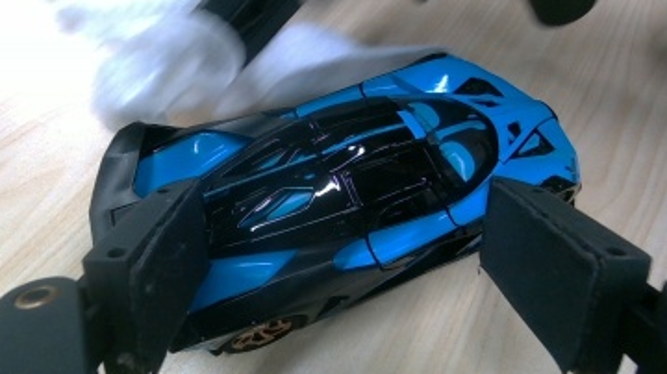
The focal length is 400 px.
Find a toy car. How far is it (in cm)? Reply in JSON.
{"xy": [345, 178], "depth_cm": 9.1}
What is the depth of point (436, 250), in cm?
9.9
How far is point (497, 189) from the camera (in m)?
0.086
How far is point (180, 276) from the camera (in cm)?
7.4
